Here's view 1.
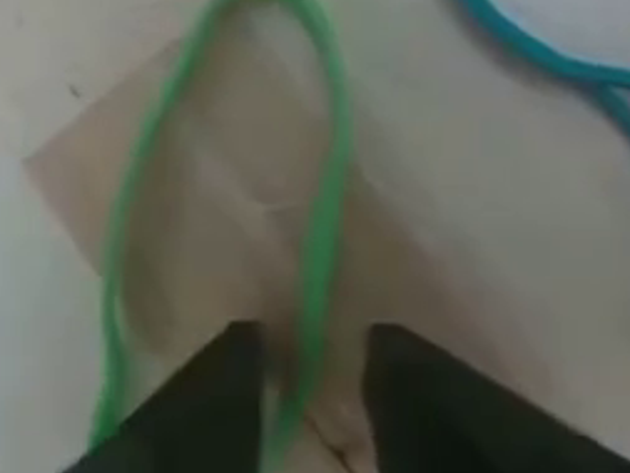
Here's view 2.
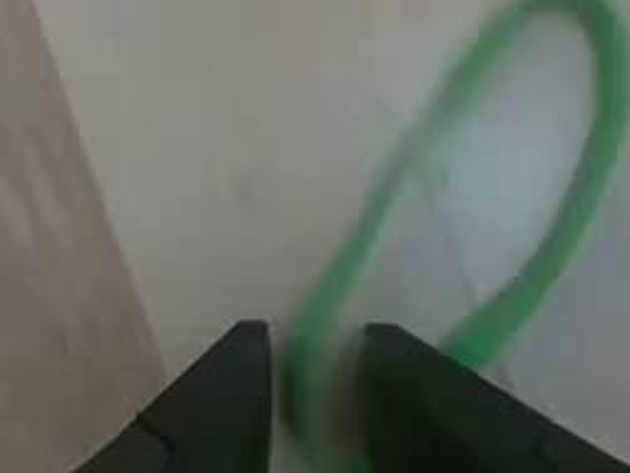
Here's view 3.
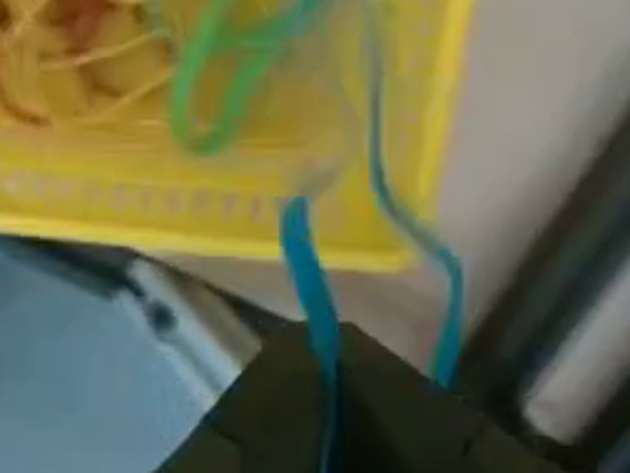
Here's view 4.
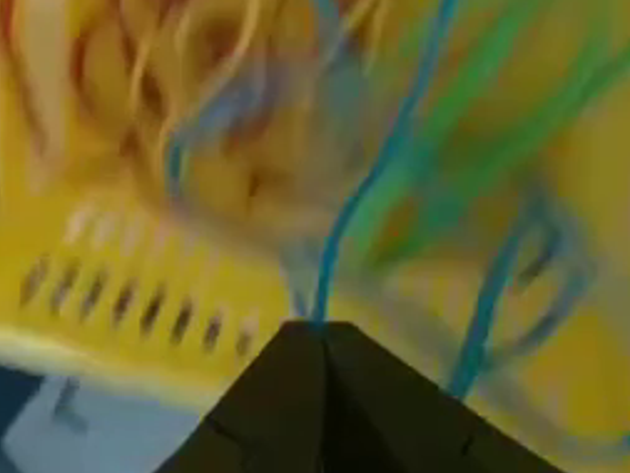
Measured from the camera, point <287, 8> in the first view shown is 0.102 m away.
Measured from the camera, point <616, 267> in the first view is 0.104 m away.
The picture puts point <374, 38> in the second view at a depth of 0.115 m.
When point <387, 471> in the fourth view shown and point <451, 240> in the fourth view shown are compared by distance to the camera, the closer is point <387, 471> in the fourth view shown.
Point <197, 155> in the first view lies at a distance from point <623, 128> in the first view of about 0.053 m.
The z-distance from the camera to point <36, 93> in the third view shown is 0.231 m.
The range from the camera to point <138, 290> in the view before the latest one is 0.248 m.
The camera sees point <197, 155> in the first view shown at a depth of 0.104 m.
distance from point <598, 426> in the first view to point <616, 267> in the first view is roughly 0.020 m
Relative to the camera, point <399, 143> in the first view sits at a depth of 0.103 m.
